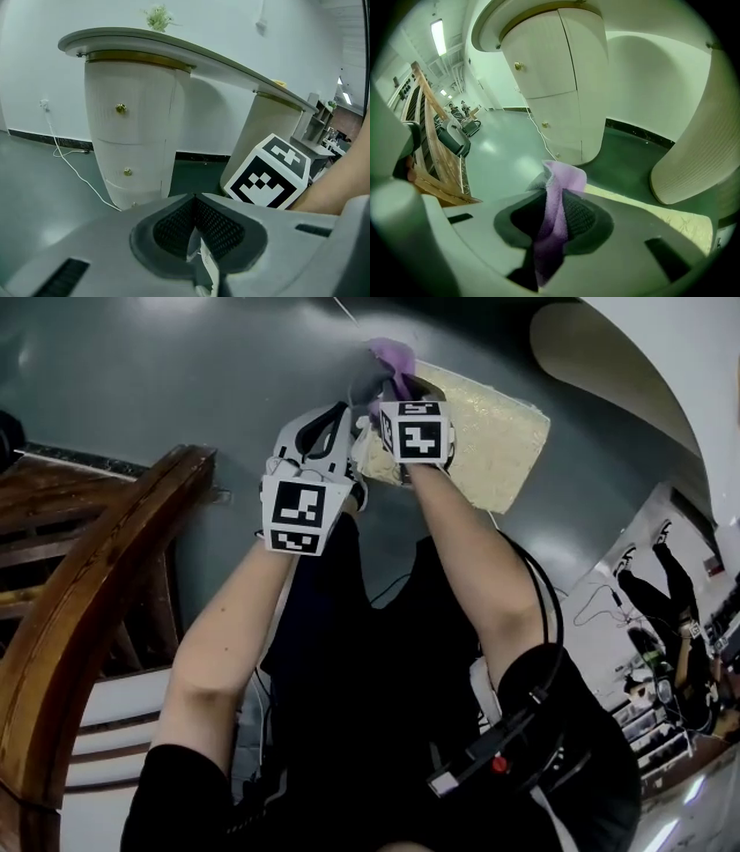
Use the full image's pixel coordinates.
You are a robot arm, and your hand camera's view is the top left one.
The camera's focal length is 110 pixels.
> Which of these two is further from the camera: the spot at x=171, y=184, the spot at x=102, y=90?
It would be the spot at x=171, y=184.
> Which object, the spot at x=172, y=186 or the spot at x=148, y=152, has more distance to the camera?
The spot at x=172, y=186, by depth.
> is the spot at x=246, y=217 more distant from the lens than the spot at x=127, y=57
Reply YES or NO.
NO
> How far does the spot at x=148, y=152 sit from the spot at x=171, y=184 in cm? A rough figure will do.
51 cm or so.
